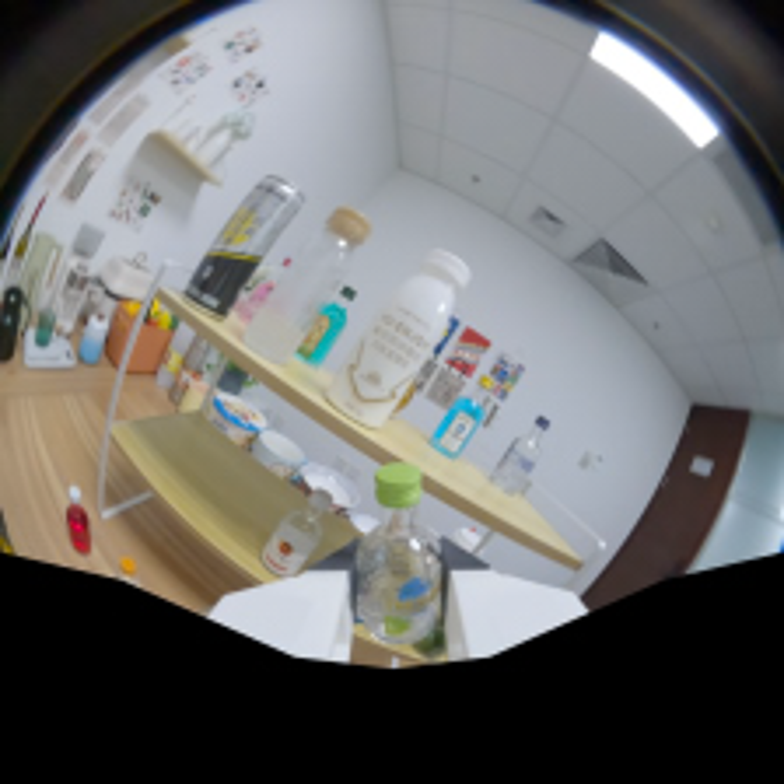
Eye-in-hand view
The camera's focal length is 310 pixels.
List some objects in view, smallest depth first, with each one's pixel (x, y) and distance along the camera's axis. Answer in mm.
white bottle: [404, 334]; 213 mm
black and clear bottle: [260, 218]; 218 mm
clear bottle with wooden lid: [316, 274]; 223 mm
small clear glass bottle: [299, 533]; 230 mm
small clear glass bottle: [516, 463]; 318 mm
teal liquid bottle: [463, 418]; 318 mm
teal liquid bottle: [330, 323]; 338 mm
white bowl: [271, 449]; 611 mm
white bowl: [344, 495]; 675 mm

